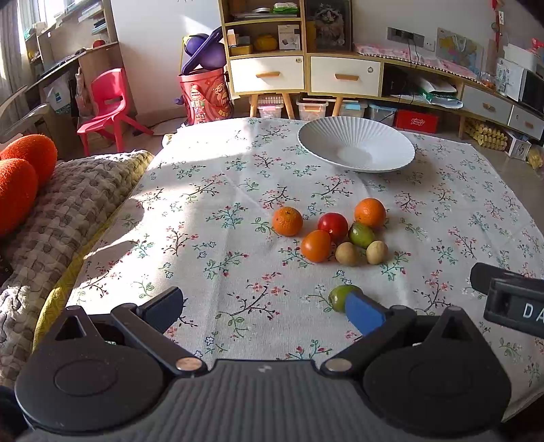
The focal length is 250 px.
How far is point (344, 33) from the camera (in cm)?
103.2
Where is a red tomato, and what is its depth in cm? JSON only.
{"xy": [332, 226], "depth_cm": 28.4}
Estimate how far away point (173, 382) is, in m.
0.052
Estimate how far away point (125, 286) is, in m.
0.261
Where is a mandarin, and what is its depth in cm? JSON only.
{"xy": [287, 221], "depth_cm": 29.5}
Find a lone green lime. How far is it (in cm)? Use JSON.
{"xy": [338, 296], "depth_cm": 22.5}
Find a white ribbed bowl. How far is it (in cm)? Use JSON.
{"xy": [357, 145], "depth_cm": 44.4}
